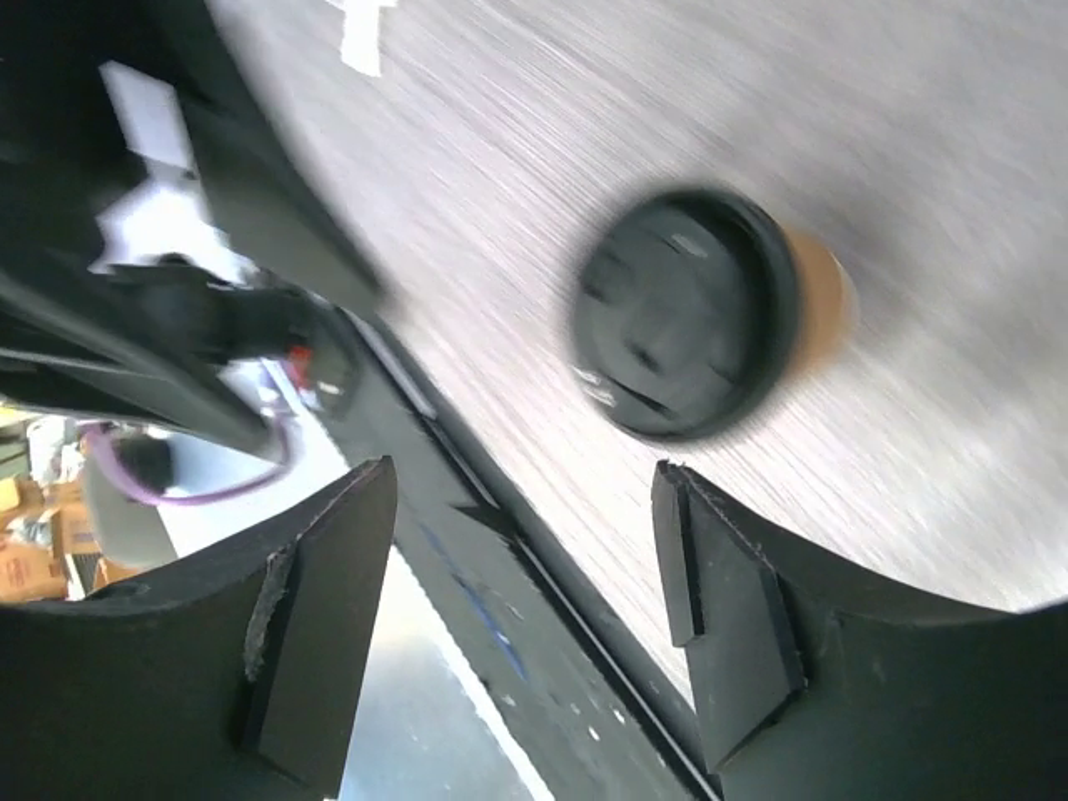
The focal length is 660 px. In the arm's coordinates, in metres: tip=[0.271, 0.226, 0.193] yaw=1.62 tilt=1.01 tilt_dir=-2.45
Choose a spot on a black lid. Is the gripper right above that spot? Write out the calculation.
Black lid: pixel (685, 312)
Going straight down, the gripper lands at: (706, 432)
Offset right in the picture ~ -0.006 m
Offset up in the picture ~ 0.038 m
Picture right, in the arm's axes = (cos(yaw), sin(yaw)) = (cos(1.62), sin(1.62)) = (-0.049, 0.999)
Picture up, in the arm's axes = (-sin(yaw), cos(yaw)) = (-0.999, -0.049)
Move = offset right * picture right + offset up * picture up = -0.006 * (-0.049, 0.999) + 0.038 * (-0.999, -0.049) = (-0.038, -0.008) m
Goal = tip + move = (0.271, 0.226) + (-0.038, -0.008) = (0.233, 0.218) m
Distance to move = sqrt((-0.038)**2 + (-0.008)**2) = 0.039 m
Lined up (within 0.02 m)? 0.039 >= 0.02, so no
